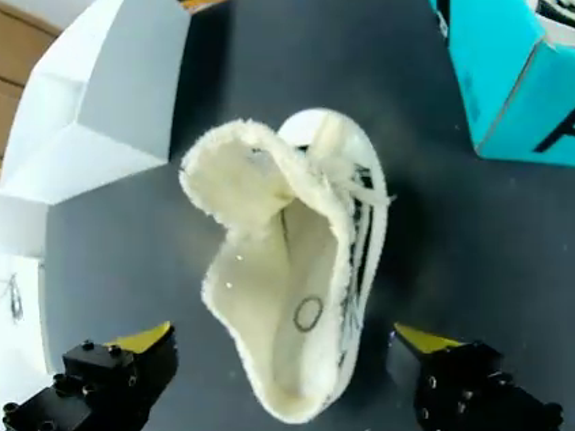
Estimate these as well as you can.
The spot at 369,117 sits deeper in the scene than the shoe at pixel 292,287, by five centimetres.
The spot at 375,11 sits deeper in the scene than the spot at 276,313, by seven centimetres.
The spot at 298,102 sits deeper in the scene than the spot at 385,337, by seven centimetres.
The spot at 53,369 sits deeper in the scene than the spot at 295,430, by eighteen centimetres.
